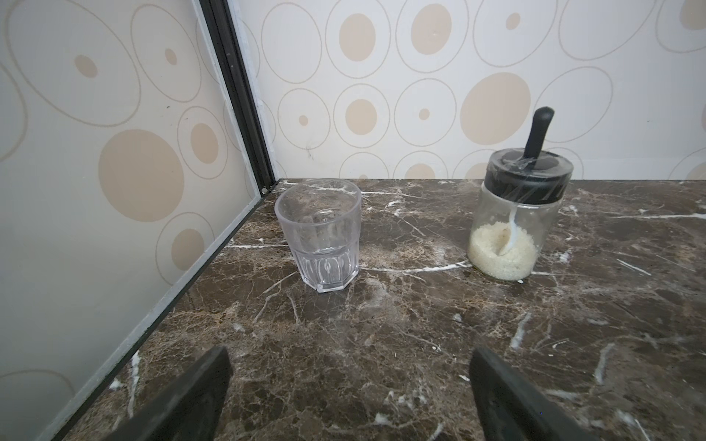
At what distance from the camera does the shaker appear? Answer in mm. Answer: 200 mm from the camera.
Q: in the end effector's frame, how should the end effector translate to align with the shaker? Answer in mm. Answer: Shift it 143 mm right and 23 mm up.
